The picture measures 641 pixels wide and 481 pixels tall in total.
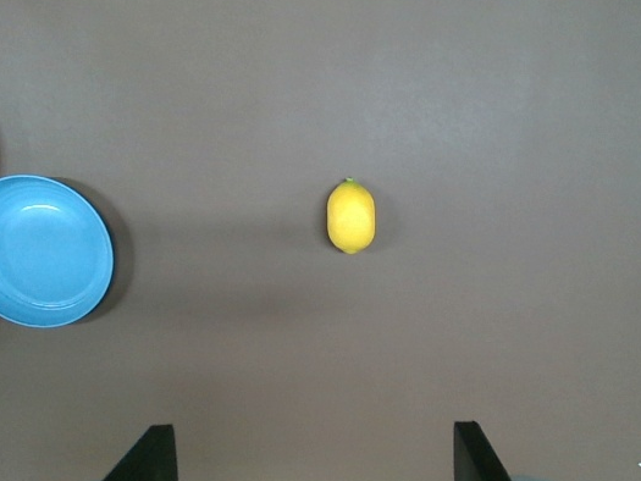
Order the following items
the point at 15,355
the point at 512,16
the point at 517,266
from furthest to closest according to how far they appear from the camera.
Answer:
the point at 15,355, the point at 517,266, the point at 512,16

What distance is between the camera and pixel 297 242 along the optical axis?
62.2 centimetres

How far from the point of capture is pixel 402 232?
2.011 feet

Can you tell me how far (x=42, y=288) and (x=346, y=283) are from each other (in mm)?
402

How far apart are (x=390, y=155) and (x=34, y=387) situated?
58.7 centimetres

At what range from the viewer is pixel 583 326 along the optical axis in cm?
62.4

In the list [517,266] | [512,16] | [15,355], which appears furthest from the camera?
[15,355]

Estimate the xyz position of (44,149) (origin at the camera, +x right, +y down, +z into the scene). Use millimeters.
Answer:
(-346, -114, 615)

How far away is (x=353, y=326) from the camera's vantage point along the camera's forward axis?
0.64m

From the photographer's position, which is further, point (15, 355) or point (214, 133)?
point (15, 355)

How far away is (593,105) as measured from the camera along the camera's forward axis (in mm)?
573

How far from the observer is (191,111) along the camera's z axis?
599 millimetres

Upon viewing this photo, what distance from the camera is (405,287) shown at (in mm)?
626

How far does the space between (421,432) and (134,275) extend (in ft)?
1.49

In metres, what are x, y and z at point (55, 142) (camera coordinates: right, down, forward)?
(-0.332, -0.123, 0.613)

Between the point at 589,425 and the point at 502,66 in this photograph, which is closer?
the point at 502,66

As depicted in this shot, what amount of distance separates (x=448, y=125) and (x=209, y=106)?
0.30 meters

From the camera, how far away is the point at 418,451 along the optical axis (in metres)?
0.67

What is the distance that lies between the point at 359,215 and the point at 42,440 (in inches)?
22.27

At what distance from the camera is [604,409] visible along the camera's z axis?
64.3 centimetres

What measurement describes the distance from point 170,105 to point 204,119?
0.04m

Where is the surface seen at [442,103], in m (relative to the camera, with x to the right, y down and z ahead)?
(0.151, -0.170, 0.582)

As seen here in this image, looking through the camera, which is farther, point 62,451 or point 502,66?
point 62,451
